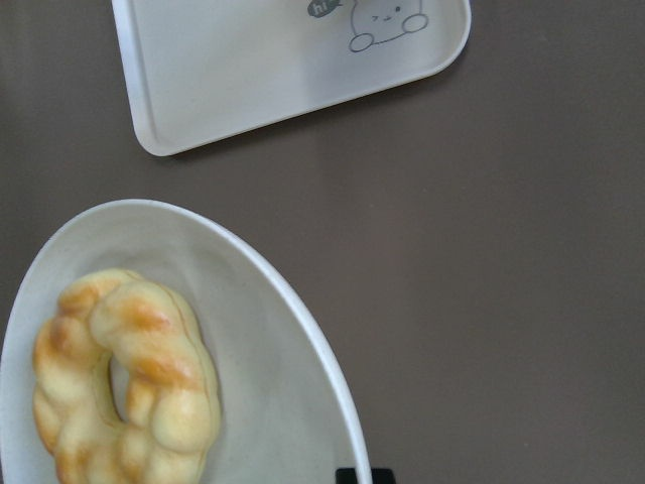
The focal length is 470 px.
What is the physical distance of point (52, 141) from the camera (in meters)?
0.487

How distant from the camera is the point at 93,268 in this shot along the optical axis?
20.3 cm

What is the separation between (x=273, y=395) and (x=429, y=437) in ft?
0.728

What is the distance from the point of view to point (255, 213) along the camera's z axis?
15.41 inches

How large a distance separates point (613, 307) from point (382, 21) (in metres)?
0.245

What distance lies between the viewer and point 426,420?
1.129 ft

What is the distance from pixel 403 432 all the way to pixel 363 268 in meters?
0.127

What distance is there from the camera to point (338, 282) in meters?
0.365

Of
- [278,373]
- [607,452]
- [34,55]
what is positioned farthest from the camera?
[34,55]

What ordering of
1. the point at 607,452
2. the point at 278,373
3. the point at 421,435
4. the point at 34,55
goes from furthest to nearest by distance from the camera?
the point at 34,55
the point at 421,435
the point at 607,452
the point at 278,373

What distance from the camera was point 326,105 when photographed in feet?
1.147

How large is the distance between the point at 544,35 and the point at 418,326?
8.26 inches

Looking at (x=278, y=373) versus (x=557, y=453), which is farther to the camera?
(x=557, y=453)

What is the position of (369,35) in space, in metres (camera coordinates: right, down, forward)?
(0.033, -0.148, 0.338)

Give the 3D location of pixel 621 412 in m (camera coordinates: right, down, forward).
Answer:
(0.187, 0.108, 0.292)

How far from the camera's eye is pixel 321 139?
1.187 ft

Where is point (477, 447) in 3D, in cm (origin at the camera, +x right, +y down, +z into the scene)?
(10.9, 14.7, 33.0)

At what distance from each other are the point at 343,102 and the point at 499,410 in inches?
9.71

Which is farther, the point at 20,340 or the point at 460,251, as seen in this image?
the point at 460,251

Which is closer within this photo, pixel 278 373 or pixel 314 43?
pixel 278 373

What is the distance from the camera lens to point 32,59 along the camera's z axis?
49.1 centimetres

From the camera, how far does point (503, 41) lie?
0.303 metres

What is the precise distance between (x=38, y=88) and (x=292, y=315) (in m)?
0.484
